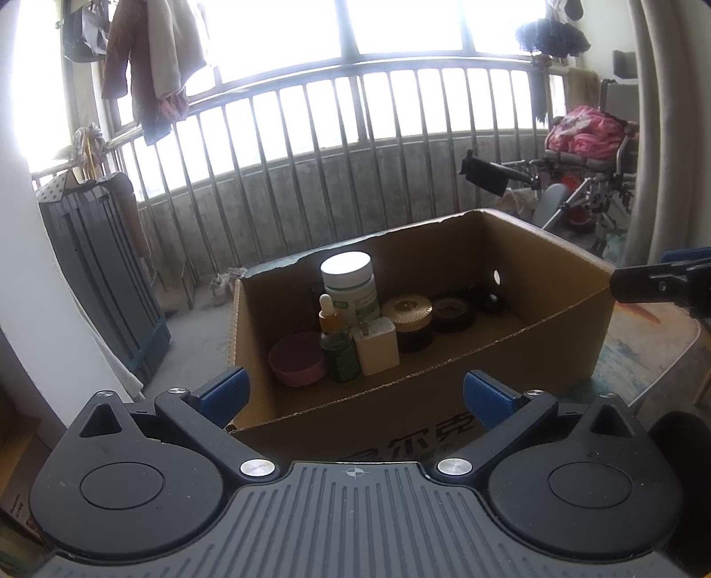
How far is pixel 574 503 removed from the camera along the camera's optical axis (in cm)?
4.2

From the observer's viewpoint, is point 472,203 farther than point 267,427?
Yes

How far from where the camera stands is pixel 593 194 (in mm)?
999

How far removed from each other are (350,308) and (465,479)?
1.066 ft

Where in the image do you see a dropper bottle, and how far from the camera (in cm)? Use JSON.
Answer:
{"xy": [338, 343], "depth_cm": 36.3}

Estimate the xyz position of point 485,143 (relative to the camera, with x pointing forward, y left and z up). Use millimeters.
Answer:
(1688, -727, 855)

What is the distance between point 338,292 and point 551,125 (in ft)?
6.58

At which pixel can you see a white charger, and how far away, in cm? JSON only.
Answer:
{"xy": [378, 345], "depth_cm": 37.6}

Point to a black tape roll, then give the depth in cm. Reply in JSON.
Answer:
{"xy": [453, 314], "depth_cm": 42.3}

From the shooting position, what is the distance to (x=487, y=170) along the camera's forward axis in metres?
1.20

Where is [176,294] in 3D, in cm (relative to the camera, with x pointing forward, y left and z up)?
(178.2, 109.1, -1.4)

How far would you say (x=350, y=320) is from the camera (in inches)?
15.09

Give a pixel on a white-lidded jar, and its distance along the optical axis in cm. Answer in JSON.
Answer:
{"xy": [349, 285], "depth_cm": 37.0}

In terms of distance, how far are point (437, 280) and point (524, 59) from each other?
1940mm

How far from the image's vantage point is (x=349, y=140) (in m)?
1.67

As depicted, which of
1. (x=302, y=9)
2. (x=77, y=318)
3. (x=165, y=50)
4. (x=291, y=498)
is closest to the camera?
(x=291, y=498)

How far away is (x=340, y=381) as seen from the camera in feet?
1.26

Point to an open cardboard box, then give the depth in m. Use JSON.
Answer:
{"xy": [525, 356], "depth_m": 0.240}

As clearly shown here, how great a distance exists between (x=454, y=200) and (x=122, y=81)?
1.80 m

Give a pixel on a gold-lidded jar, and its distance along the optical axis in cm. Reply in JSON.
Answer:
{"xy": [409, 318], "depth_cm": 39.6}

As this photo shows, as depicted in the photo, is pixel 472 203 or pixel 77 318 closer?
pixel 77 318

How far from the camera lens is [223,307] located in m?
1.57

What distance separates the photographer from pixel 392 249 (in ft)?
1.40
